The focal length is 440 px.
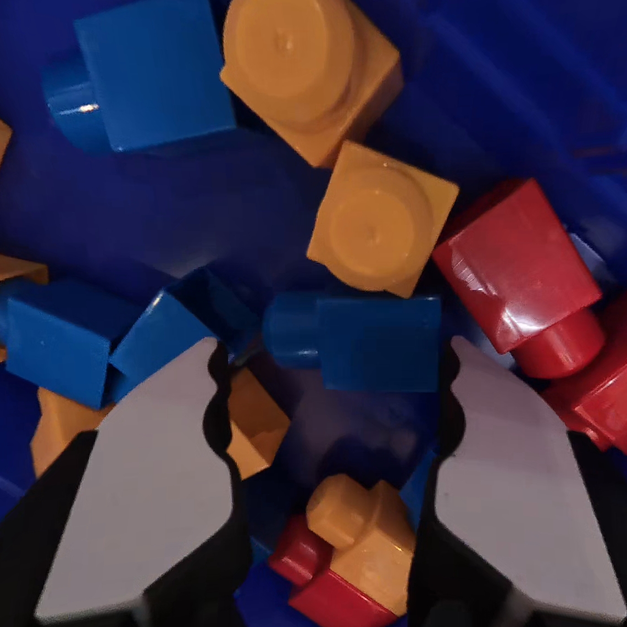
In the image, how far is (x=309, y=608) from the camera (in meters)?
0.176

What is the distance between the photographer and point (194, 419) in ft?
0.302

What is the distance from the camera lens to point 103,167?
0.172 meters

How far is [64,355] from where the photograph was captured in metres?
0.161

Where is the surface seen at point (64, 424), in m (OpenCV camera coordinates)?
(-0.088, 0.041, 0.159)

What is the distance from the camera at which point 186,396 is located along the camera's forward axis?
9.9cm

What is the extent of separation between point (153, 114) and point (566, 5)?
102 millimetres

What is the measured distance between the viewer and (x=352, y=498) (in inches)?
6.69

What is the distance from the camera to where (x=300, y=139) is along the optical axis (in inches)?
4.52

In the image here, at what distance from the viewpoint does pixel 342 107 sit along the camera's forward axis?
10.9 centimetres

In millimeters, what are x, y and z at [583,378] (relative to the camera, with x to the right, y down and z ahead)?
(84, 21, 130)
